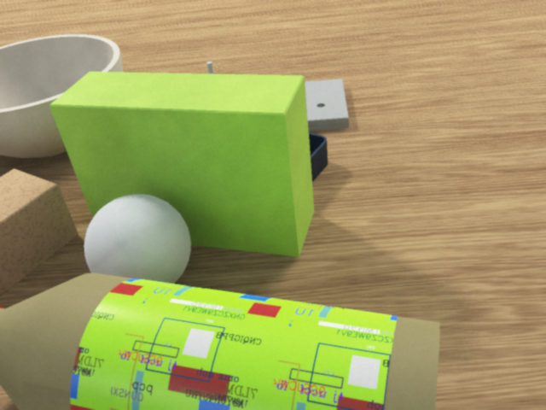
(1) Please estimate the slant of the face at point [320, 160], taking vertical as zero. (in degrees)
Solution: About 0°.
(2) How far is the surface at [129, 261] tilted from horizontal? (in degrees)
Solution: About 64°.
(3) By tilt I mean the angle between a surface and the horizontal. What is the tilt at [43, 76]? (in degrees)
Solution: About 60°.
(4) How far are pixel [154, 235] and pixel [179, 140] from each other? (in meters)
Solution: About 0.05 m.
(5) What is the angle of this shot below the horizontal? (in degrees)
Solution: About 37°.
